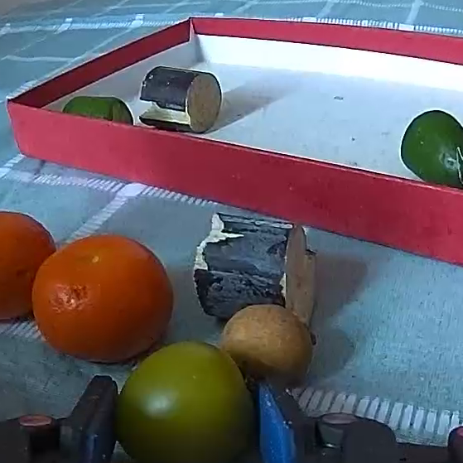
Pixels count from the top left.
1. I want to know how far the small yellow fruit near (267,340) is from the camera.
16.9 centimeters
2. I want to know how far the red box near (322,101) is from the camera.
35.5 centimeters
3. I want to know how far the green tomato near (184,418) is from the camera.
13.0 centimeters
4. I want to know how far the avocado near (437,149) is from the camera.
24.7 centimeters
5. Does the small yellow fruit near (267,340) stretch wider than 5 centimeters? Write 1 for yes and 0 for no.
0
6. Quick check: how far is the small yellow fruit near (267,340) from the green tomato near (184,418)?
4.7 centimeters
